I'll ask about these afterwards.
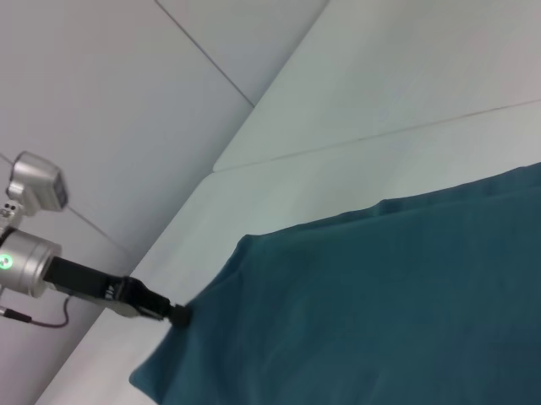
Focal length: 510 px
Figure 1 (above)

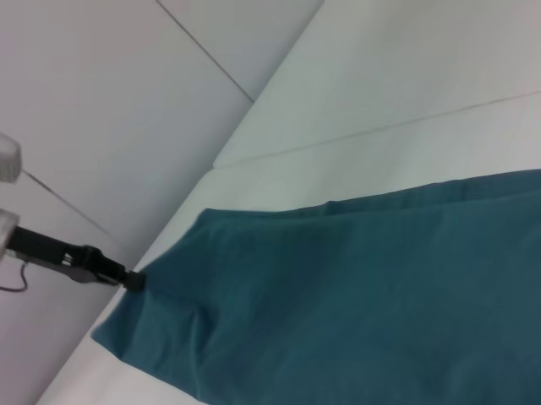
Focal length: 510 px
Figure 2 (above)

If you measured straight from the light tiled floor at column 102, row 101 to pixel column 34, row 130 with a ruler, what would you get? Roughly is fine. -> 124 mm
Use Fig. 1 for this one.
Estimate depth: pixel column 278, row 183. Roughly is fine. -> 724 mm
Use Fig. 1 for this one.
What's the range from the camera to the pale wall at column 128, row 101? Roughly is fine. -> 945 mm
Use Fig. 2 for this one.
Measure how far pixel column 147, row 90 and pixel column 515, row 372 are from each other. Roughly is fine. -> 831 mm
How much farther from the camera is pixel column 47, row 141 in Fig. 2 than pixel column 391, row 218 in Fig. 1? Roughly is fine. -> 431 mm
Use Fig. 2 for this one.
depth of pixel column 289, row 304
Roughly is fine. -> 481 mm
